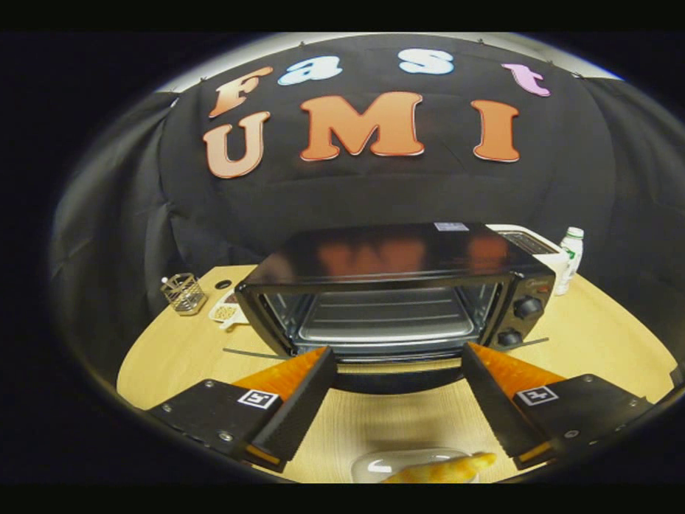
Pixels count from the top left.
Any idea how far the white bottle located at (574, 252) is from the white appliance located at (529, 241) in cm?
11.8

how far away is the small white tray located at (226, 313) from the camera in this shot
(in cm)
52.6

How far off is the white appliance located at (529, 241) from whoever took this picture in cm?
39.7

